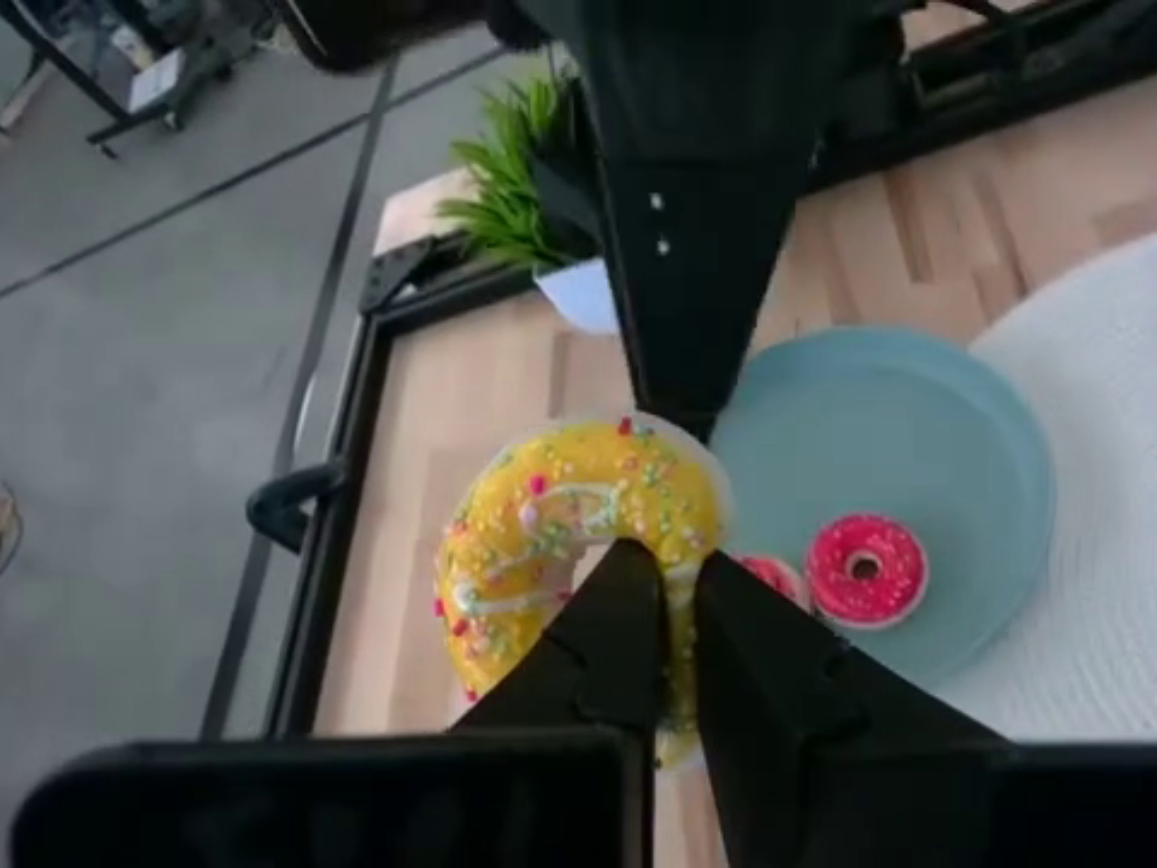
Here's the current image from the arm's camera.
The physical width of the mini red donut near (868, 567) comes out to 4.7 centimeters.
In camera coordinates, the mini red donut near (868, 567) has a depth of 33.1 centimeters.
